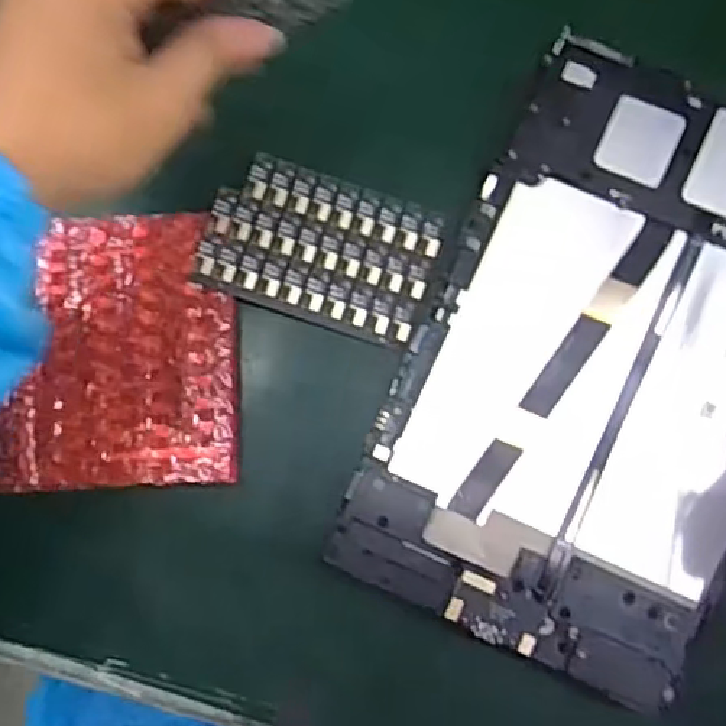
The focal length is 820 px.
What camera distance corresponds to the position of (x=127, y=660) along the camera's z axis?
0.349 m

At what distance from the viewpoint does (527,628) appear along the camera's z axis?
31.5 cm

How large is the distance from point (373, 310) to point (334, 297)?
18 mm

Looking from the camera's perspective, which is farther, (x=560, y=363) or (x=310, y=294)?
(x=310, y=294)

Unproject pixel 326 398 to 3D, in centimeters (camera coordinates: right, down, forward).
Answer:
(-1.6, 1.6, 36.3)

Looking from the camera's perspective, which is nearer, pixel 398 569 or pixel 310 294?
pixel 398 569

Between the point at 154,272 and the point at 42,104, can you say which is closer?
the point at 42,104

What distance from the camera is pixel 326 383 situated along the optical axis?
36.4 centimetres

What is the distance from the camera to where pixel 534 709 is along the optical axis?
317 mm

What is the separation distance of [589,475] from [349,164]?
235mm

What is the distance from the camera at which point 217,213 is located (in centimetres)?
37.1

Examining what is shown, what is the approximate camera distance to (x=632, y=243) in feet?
1.106

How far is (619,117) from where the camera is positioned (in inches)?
13.73

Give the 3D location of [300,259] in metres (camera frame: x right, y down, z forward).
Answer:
(-0.028, -0.045, 0.370)

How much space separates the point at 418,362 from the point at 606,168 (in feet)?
0.366

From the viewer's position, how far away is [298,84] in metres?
0.475

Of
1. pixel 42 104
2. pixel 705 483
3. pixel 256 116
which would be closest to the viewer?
pixel 42 104

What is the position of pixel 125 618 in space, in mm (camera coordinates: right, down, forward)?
(-105, 113, 355)

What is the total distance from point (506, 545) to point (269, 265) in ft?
0.521

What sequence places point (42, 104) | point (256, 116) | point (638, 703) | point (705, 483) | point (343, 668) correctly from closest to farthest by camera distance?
point (42, 104) → point (638, 703) → point (343, 668) → point (705, 483) → point (256, 116)

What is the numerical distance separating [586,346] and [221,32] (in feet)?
0.591

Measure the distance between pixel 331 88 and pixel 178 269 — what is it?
6.50 inches

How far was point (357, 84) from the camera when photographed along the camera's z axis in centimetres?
46.9
